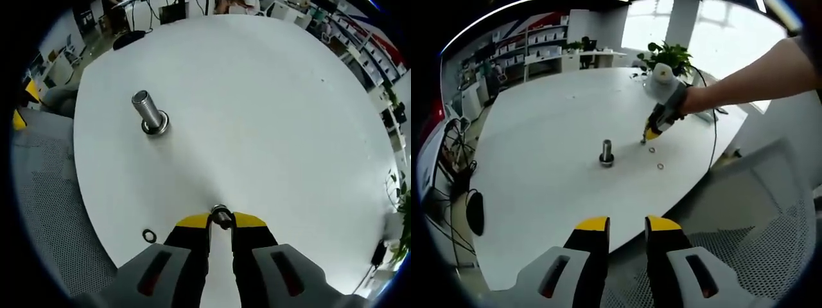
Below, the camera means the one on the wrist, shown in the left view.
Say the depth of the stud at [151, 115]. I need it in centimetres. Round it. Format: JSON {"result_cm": 13}
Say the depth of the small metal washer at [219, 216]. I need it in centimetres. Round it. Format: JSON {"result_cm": 12}
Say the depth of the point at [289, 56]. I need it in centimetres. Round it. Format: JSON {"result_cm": 26}
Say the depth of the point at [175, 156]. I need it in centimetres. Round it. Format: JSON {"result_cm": 16}
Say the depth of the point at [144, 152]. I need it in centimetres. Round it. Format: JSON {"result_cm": 16}
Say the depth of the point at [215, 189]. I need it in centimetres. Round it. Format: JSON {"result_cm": 16}
